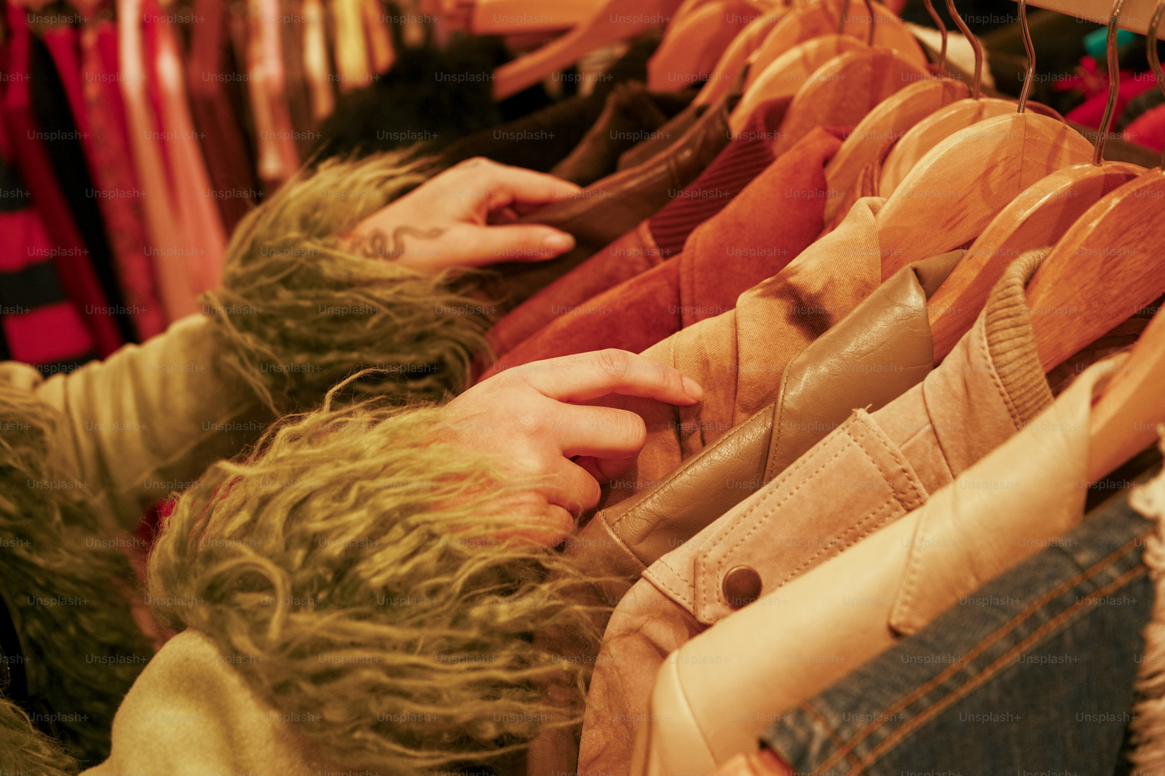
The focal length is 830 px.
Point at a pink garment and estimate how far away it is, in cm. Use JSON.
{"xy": [118, 179], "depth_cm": 110.9}
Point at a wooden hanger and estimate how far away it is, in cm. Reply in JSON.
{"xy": [972, 183], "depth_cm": 49.0}
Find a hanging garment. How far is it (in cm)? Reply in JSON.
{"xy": [777, 427], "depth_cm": 43.0}
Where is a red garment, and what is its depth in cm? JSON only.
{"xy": [703, 263], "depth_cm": 53.4}
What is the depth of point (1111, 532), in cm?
33.0
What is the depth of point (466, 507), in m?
0.428
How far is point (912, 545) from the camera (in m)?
0.353
